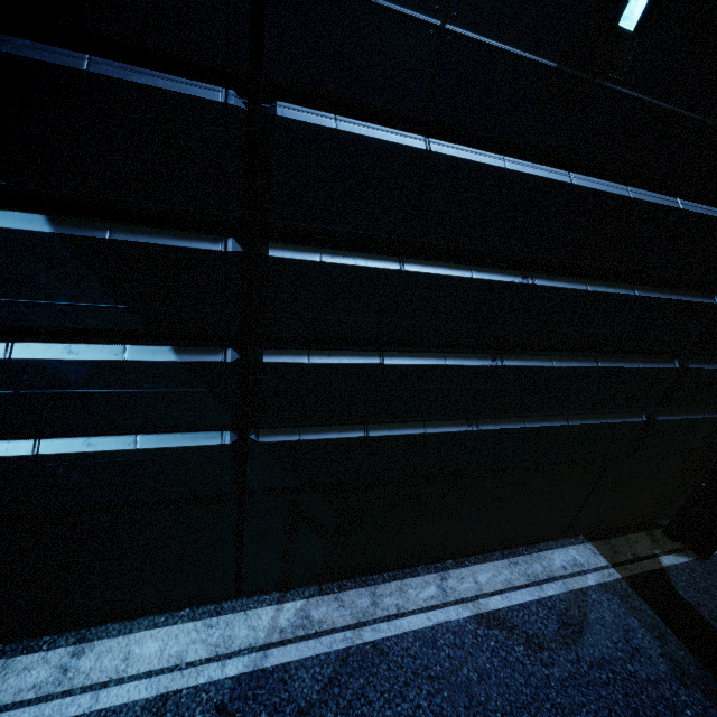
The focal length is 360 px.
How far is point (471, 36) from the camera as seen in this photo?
272cm

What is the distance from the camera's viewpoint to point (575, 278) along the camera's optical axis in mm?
3924

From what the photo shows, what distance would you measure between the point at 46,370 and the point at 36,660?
3.92 m

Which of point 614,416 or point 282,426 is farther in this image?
point 614,416

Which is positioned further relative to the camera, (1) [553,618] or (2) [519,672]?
(1) [553,618]

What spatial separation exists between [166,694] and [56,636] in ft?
5.21

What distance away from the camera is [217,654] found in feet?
14.7

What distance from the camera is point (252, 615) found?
495cm

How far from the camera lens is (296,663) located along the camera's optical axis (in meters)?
4.54

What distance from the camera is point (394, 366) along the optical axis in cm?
369

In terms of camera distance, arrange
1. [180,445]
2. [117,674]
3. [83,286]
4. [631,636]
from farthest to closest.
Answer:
1. [631,636]
2. [117,674]
3. [180,445]
4. [83,286]

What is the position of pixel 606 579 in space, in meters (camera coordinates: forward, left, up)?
(6.37, -4.41, -3.93)

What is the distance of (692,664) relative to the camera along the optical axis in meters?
5.32

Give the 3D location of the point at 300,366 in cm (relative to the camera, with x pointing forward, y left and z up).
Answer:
(338, 54, -8)

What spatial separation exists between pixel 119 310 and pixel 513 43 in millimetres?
3701

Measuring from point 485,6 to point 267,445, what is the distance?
13.5 feet

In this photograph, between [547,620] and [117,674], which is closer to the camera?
[117,674]

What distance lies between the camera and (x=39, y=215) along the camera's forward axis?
2393 millimetres

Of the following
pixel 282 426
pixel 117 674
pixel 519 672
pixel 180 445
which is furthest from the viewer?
pixel 519 672

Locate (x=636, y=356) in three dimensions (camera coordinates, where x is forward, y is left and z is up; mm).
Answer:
(4926, -3825, 23)

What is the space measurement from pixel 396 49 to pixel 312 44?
2.04 feet

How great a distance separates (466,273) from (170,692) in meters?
5.67

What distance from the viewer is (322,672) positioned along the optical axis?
14.8ft
